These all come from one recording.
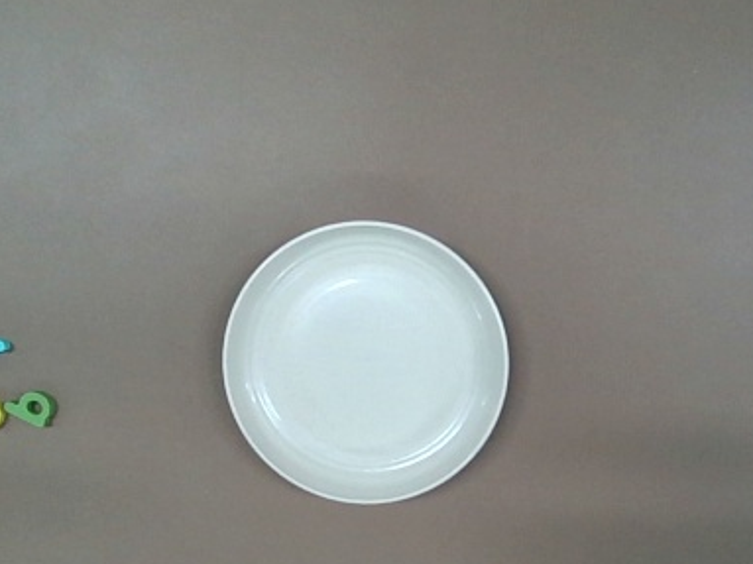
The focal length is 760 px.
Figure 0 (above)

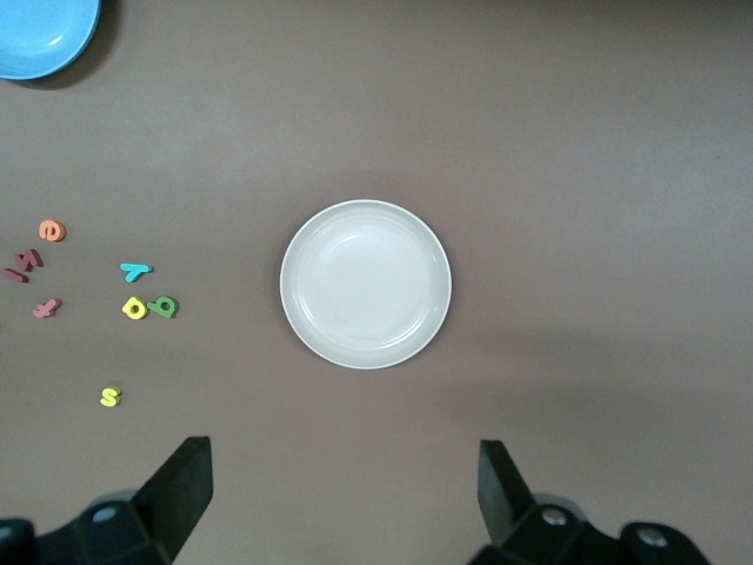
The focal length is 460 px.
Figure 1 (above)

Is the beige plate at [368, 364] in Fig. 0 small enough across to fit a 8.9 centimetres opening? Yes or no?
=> no
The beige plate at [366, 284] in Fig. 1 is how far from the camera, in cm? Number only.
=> 54.6
